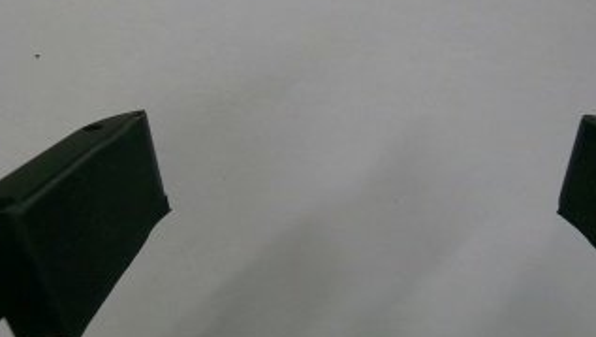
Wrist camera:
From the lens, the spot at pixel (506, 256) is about 15 cm away.
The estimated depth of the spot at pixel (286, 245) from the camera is 15 cm.
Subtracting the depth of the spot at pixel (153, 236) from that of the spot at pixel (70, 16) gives 5 cm.
